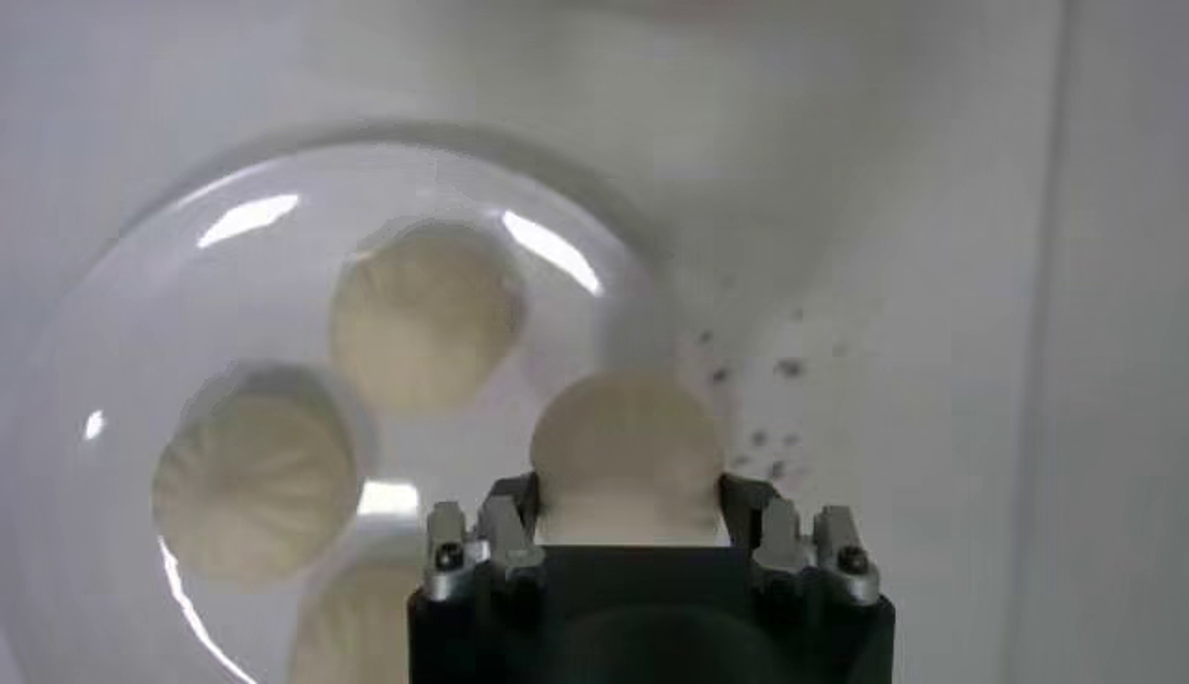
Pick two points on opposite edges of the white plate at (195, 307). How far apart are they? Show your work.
Physical size ≈ 22.4 cm
Edges: (137, 225), (399, 552)
Size in the image = √((399 - 137)² + (552 - 225)²) = 419 px
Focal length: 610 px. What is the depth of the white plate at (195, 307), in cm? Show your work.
Depth = focal length · physical size / size in the image = 610 · 22.4 / 419 = 32.6 cm
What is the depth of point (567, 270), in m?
0.367
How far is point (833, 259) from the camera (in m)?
0.404
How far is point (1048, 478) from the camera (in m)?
0.428
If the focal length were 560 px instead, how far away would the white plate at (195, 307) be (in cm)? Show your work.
Depth = focal length · physical size / size in the image = 560 · 22.4 / 419 = 29.9 cm
